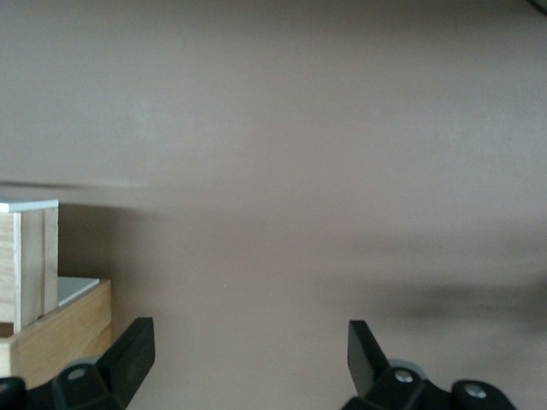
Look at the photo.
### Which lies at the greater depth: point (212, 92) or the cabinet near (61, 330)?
Point (212, 92)

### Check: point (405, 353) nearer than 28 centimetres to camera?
No

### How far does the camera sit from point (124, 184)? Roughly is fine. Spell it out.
Fifty-three centimetres

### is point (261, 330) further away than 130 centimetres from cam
No

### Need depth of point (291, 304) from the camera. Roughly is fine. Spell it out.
Fifty-five centimetres

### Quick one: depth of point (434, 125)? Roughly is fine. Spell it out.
Fifty-one centimetres

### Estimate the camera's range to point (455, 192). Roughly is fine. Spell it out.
Fifty-two centimetres

